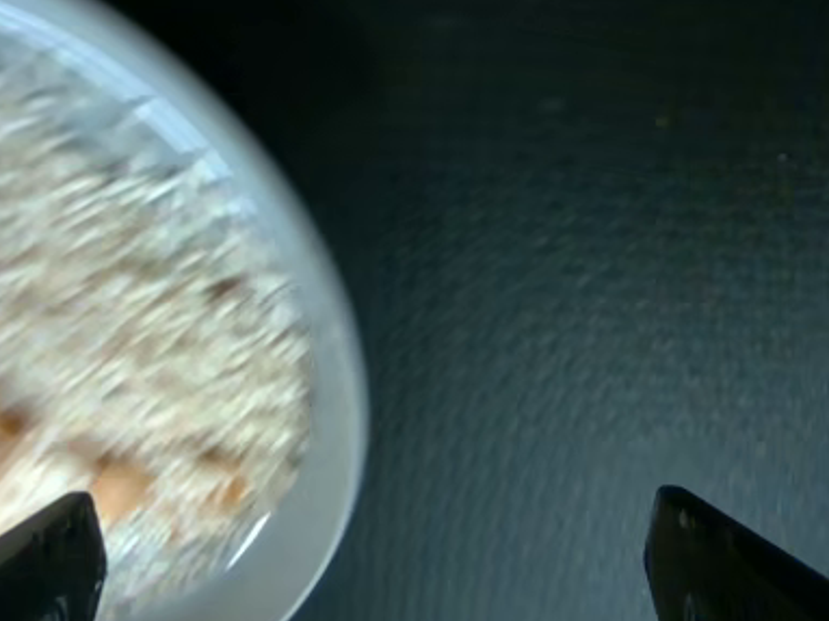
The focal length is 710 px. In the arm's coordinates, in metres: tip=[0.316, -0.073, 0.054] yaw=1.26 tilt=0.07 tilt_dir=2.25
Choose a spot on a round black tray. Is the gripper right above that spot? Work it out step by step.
Round black tray: pixel (663, 213)
Where the gripper would land: (365, 324)
Error right in the image ≈ 0.062 m
Error up in the image ≈ 0.025 m
Image right, in the arm's axes = (cos(yaw), sin(yaw)) = (cos(1.26), sin(1.26)) = (0.306, 0.952)
Image up, in the arm's axes = (-sin(yaw), cos(yaw)) = (-0.952, 0.306)
Move = error right × image right + error up × image up = 0.062 × (0.306, 0.952) + 0.025 × (-0.952, 0.306) = (-0.005, 0.067) m
Target = tip + move = (0.316, -0.073) + (-0.005, 0.067) = (0.311, -0.006) m
Distance to move = √((-0.005)² + 0.067²) = 0.067 m
Lined up (within 0.02 m)? 0.067 ≥ 0.02, so no
